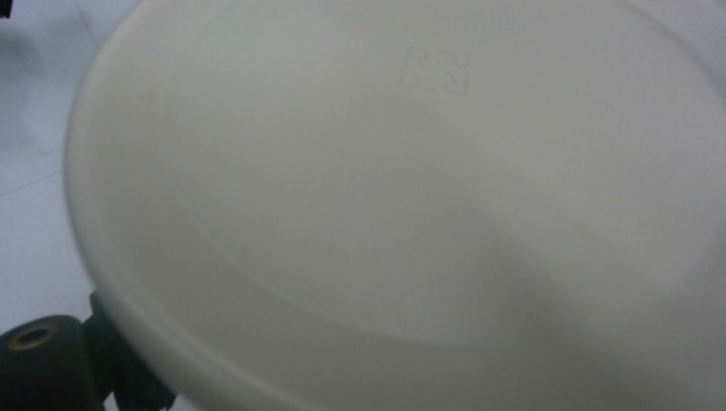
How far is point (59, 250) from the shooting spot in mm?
180

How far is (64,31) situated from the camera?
283mm

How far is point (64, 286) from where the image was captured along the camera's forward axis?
17.0 cm

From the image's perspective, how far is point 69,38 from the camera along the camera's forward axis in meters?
0.28

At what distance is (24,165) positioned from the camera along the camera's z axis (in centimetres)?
21.0

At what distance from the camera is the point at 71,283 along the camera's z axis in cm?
17.1

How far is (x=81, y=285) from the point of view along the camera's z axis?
0.559 feet

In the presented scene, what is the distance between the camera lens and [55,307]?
16.4 cm
